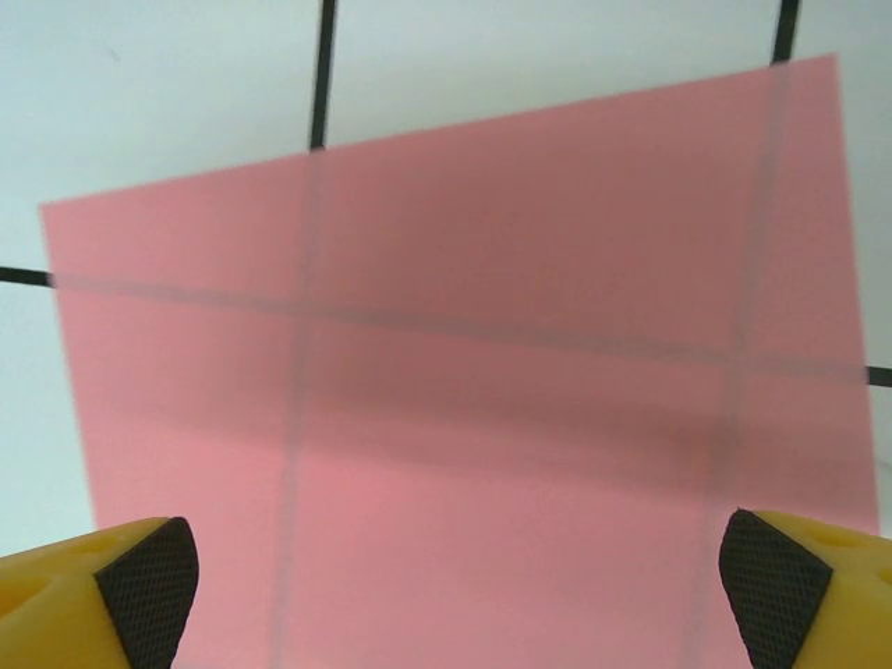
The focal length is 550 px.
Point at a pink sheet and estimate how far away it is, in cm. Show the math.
Pixel: (456, 383)
Endpoints: (93, 486), (862, 347)
Apparent size = sqrt((862 - 93)**2 + (486 - 347)**2) = 781 px
Physical size ~ 19.0 cm
Depth = focal length * physical size / apparent size = 550 * 19.0 / 781 = 13.4 cm
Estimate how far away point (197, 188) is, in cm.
13.6
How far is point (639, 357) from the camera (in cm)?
12.4
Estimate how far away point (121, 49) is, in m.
0.14
